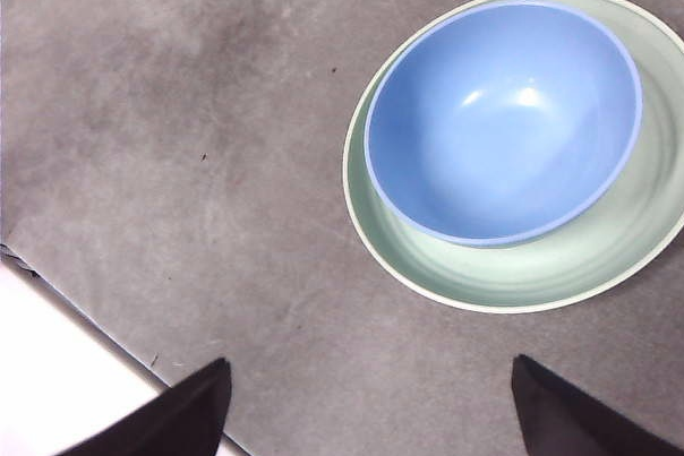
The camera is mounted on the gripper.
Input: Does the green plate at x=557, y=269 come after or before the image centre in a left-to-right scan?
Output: after
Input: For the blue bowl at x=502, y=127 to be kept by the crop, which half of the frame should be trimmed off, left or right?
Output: left
